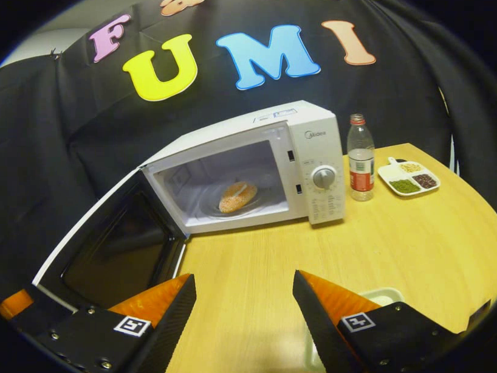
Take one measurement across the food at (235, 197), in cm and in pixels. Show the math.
Actual span ≈ 10.1 cm
Opposite edges: (221, 212), (249, 184)
Span in the image = √((249 − 221)² + (212 − 184)²) = 40 px
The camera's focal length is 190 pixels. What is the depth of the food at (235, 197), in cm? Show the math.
Depth = focal length × actual span / span in the image = 190 × 10.1 / 40 = 48.0 cm
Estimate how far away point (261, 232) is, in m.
0.443
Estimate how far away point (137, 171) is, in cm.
36.3
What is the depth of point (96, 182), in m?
0.735
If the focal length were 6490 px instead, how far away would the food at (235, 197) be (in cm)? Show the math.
Depth = focal length × actual span / span in the image = 6490 × 10.1 / 40 = 1638.7 cm
